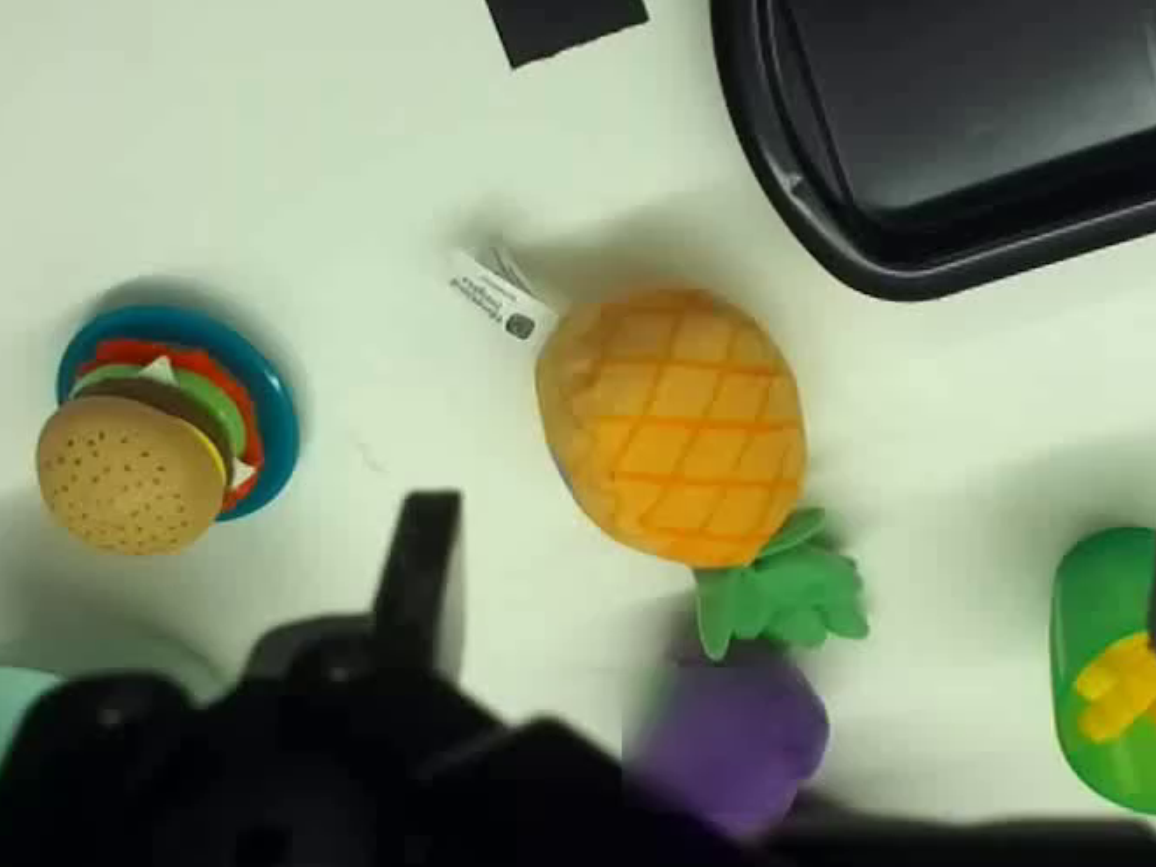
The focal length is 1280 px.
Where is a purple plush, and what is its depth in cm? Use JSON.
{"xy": [727, 747], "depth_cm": 46.9}
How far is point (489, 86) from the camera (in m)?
0.442
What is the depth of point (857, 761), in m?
0.534
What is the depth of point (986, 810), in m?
0.535
